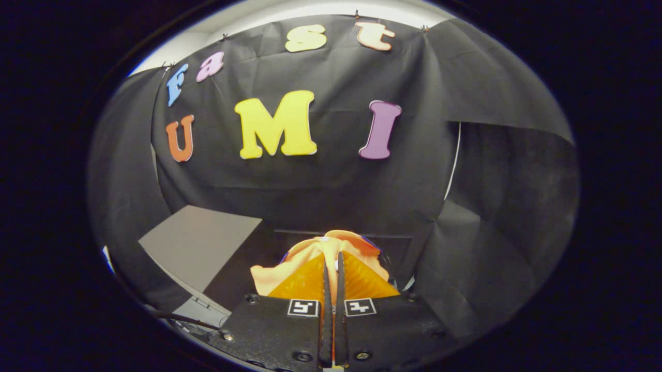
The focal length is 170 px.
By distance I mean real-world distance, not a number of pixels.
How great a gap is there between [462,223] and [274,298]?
29.11 inches

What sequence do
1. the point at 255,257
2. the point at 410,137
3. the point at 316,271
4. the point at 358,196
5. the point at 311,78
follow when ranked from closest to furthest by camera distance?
the point at 316,271
the point at 255,257
the point at 311,78
the point at 410,137
the point at 358,196

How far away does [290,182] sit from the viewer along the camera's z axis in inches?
29.95

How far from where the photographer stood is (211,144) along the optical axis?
65.9cm

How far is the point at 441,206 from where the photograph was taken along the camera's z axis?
25.73 inches

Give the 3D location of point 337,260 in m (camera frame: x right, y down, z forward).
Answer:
(0.001, 0.071, 0.130)

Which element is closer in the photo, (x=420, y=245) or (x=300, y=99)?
(x=300, y=99)

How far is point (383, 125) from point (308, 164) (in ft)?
1.24

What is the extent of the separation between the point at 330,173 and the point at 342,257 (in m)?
0.63

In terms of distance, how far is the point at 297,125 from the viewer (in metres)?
0.62

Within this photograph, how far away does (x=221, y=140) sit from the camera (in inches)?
25.63

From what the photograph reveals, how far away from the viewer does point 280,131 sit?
0.64m

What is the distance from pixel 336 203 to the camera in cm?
81.3

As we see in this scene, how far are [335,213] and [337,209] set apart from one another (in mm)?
27

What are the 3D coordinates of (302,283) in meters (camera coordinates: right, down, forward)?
(-0.023, 0.075, 0.095)

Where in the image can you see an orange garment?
(316, 253)

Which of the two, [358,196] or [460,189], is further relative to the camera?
[358,196]

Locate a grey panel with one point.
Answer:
[199, 243]

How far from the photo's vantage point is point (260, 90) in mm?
547
